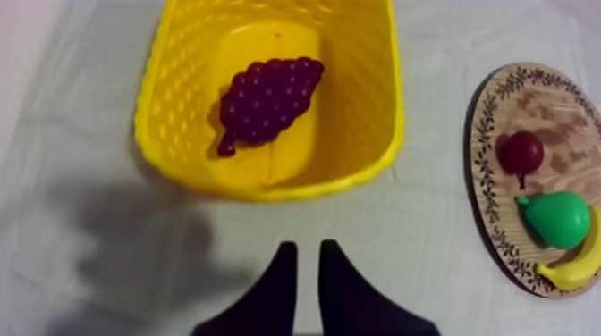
For this image, determine the depth of point x=41, y=245. Measure in cm. Answer: about 29.4 cm
Report the depth value at point x=261, y=101. Measure in cm. Answer: about 29.7 cm
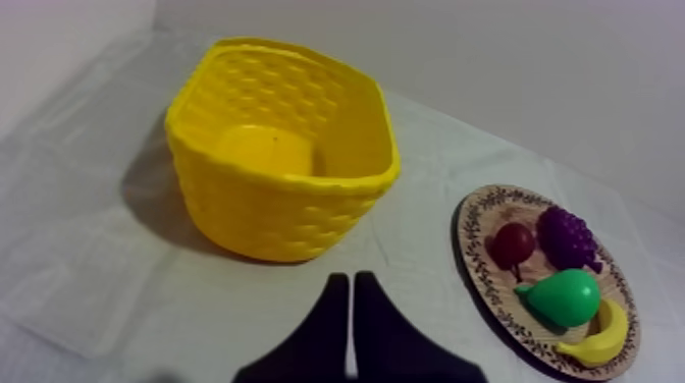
For this image, determine the depth of point x=256, y=271. Measure in cm. Answer: about 33.5 cm
Report the depth value at point x=634, y=118. Measure in cm. Answer: about 63.1 cm
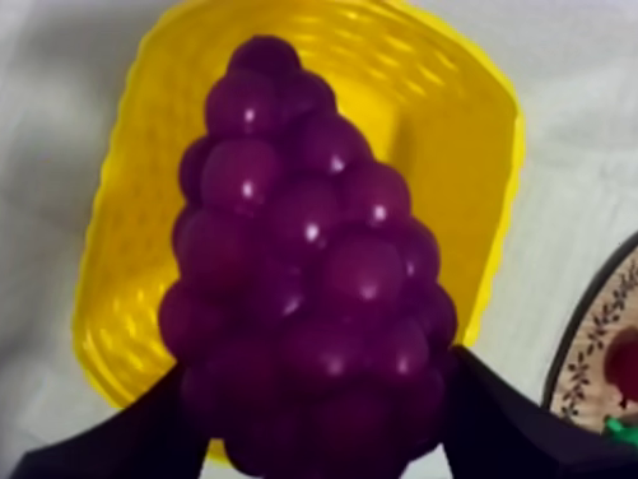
For this image, determine the depth of point x=177, y=75. Measure in cm. Answer: about 23.2 cm
Report the depth value at point x=54, y=396. Measure in cm. Answer: about 32.6 cm
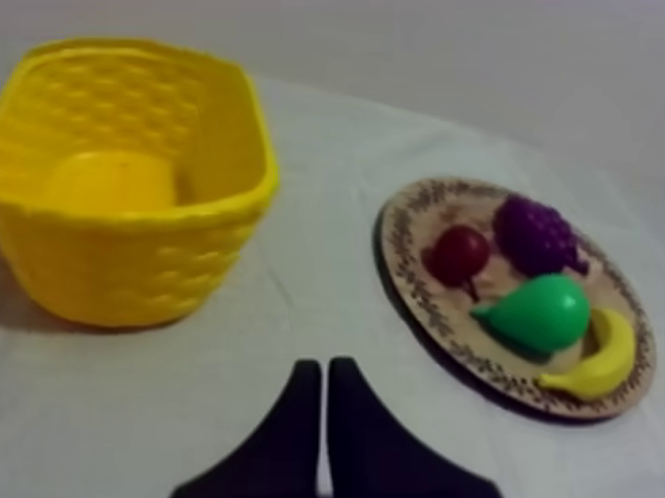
For this image, determine the depth of point x=299, y=271. Measure in cm. Answer: about 41.6 cm
Report the depth value at point x=641, y=107. Measure in cm. Answer: about 74.2 cm
